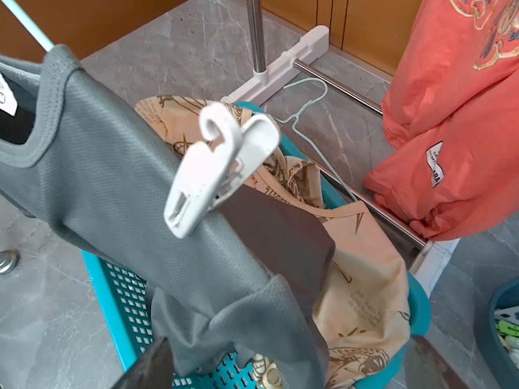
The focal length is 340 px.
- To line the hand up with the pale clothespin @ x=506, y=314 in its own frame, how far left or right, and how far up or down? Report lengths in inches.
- right: 10.3in, then down: 9.9in
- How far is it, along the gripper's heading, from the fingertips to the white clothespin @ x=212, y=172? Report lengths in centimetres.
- 4.9cm
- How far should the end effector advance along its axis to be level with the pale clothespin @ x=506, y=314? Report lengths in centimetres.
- 23.0cm
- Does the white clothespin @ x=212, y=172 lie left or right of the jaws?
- left
